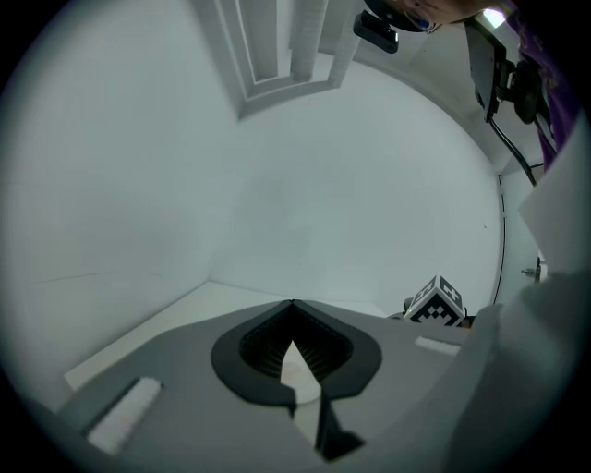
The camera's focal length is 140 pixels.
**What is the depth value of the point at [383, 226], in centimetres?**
63.2

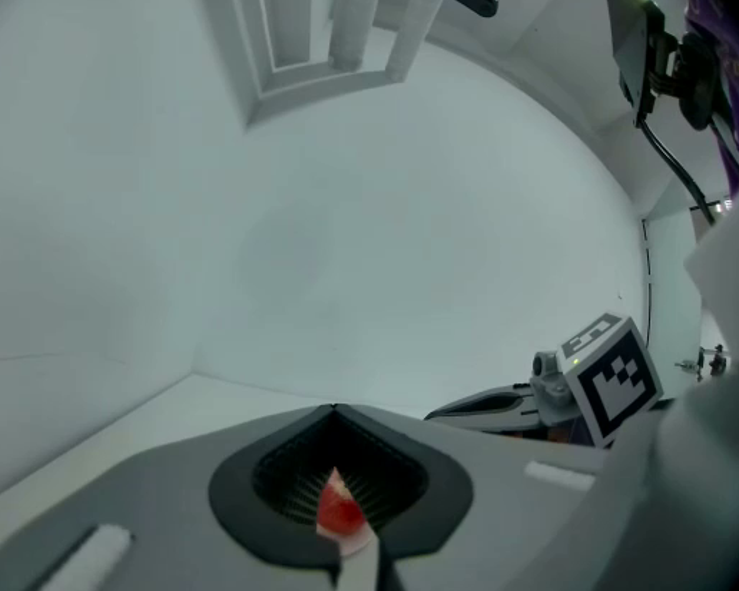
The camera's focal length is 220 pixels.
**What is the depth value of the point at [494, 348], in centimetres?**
74.5

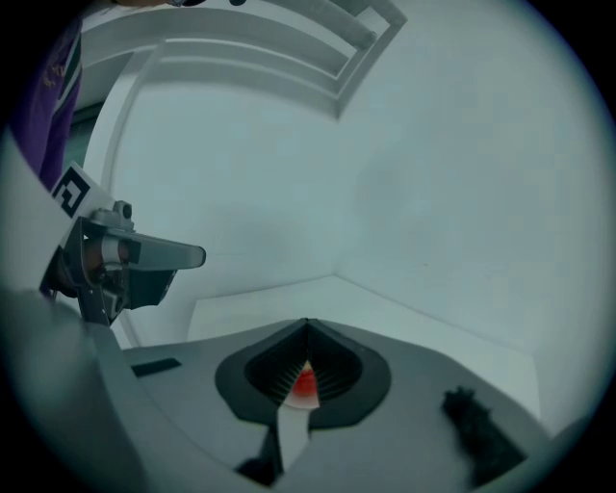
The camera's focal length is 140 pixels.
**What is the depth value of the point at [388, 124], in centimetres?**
40.8

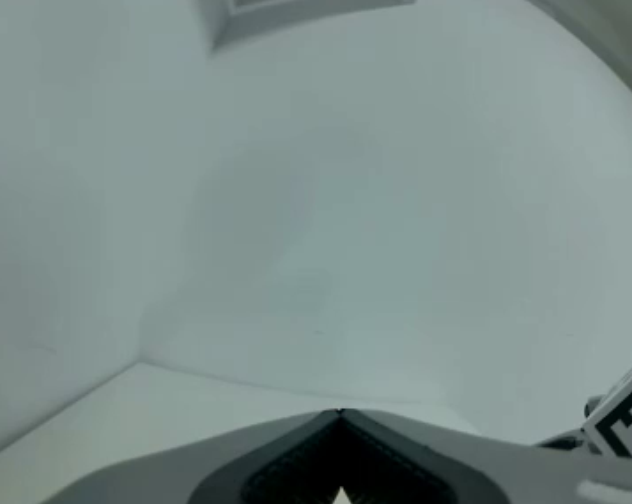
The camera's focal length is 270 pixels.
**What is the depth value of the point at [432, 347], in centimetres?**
62.0

